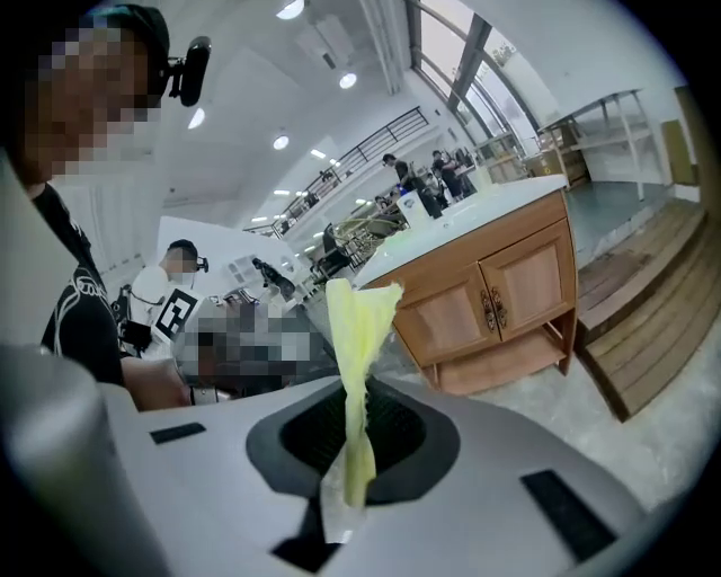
How far back from the lens is the spot at (224, 242)? Give it in m.
3.38 metres
What's the z-distance of the spot located at (358, 372) from the camera? Give it in m.
0.08 metres
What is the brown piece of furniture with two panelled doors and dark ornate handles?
A cabinet
The spot at (415, 329) and the spot at (338, 194): how much farther off is the second one? Give it in m.
4.97 metres
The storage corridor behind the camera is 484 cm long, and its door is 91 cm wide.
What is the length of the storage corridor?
The storage corridor is 484 cm long.
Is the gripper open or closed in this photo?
Closed on a thin item
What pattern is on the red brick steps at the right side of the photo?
The steps at the right are not red brick; they appear to be made of brown wooden boards.
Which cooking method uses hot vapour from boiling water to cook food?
Steaming
